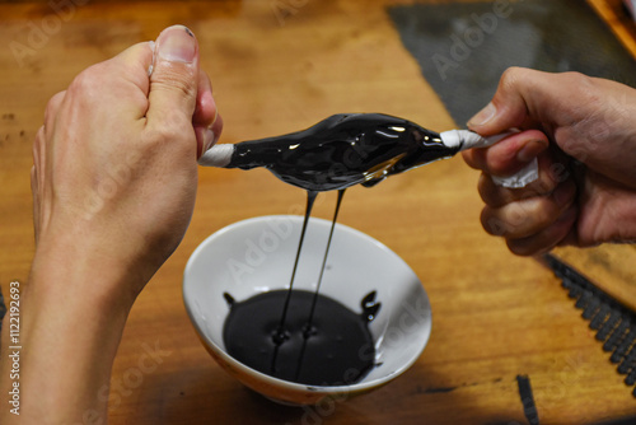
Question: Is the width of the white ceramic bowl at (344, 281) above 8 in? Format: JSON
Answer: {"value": false}

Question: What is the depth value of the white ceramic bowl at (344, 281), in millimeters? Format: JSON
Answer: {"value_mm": 542}

